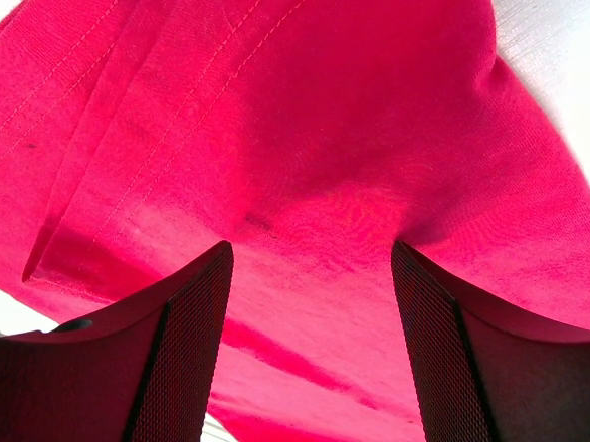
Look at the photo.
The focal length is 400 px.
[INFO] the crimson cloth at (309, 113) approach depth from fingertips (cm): 1.1
